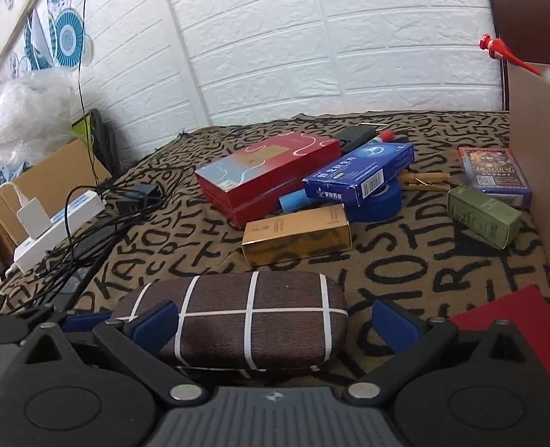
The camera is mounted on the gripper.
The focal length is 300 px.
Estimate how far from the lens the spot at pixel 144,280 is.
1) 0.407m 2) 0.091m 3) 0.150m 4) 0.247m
4
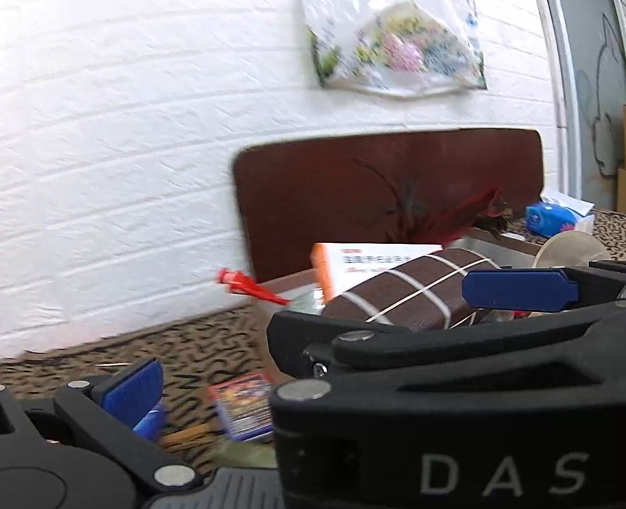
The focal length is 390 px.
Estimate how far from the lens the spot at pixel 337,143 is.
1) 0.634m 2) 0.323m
1
